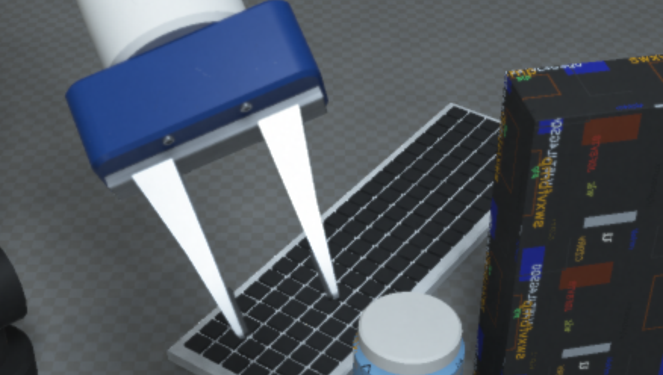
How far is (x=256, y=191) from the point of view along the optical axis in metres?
1.170

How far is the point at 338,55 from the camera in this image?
136.4 centimetres

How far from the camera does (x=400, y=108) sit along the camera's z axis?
4.208 ft

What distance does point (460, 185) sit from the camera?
115.1 cm

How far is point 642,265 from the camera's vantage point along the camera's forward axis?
2.736 ft

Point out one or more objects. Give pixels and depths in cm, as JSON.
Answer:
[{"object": "box", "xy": [648, 235], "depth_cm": 81.8}, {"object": "keyboard", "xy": [371, 259], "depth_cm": 106.8}]

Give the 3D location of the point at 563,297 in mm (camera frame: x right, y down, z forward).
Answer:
(155, 73, 836)

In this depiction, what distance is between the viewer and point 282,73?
0.505m

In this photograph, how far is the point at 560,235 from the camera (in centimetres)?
80.2

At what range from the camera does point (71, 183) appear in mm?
1178

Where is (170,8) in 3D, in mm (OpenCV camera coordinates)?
(-65, -73, 509)
